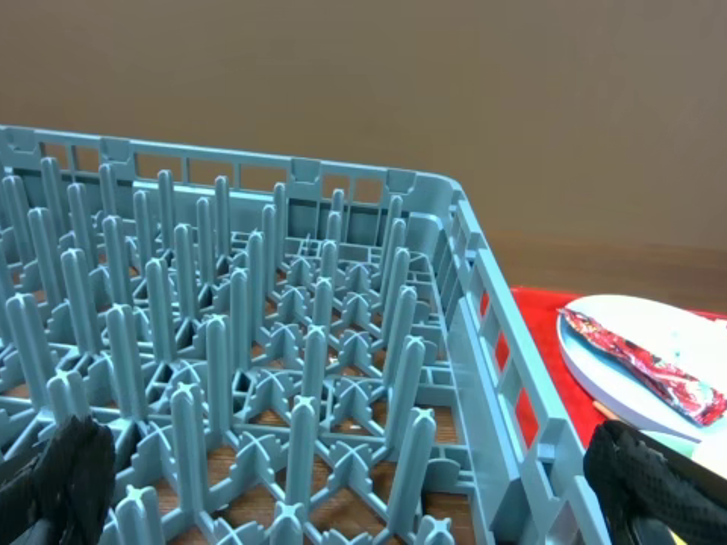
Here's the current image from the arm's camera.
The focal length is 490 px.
(1) Is the robot's gripper left of the red snack wrapper in this frame?
Solution: yes
(2) Does moving the gripper forward 10 centimetres result in the fingertips passing the red snack wrapper?
Solution: no
